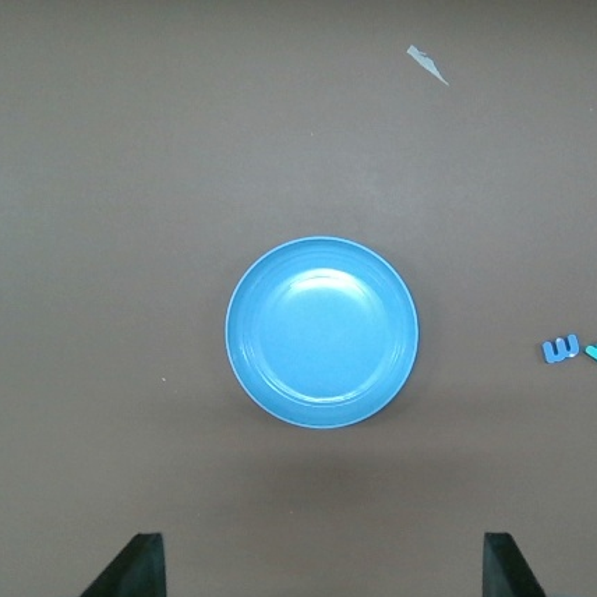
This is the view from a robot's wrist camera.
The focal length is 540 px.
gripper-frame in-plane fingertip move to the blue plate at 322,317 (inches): 1.2 left; 2.0 up
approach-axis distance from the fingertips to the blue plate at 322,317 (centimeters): 40.9
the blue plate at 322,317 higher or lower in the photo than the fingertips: higher
